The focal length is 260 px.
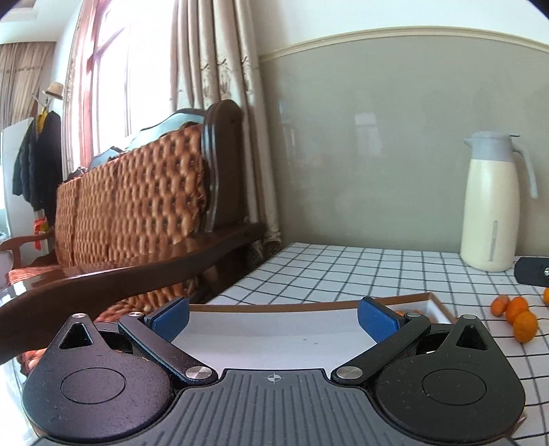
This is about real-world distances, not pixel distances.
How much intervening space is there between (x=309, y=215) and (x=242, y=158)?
23.8 centimetres

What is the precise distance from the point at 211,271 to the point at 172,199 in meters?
0.219

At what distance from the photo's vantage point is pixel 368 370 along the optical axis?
0.060 meters

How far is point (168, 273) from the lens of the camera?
0.402 metres

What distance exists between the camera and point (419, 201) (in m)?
0.534

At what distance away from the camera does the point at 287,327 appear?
294 mm

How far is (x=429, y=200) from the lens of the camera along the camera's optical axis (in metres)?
0.521

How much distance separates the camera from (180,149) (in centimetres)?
61.6

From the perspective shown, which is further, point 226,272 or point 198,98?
point 198,98

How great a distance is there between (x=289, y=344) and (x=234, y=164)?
0.485 meters

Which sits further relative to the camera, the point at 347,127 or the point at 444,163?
the point at 347,127

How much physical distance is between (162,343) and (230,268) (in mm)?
534

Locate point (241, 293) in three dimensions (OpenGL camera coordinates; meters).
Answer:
(-0.055, -0.098, -0.433)

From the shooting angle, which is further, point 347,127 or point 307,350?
point 347,127

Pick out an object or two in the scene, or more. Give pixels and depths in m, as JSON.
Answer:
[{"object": "shallow white tray", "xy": [275, 329], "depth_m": 0.296}]

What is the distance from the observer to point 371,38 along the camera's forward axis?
1.545 ft

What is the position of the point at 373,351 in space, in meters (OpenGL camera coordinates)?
(0.031, -0.035, -0.069)

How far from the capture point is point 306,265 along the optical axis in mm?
531
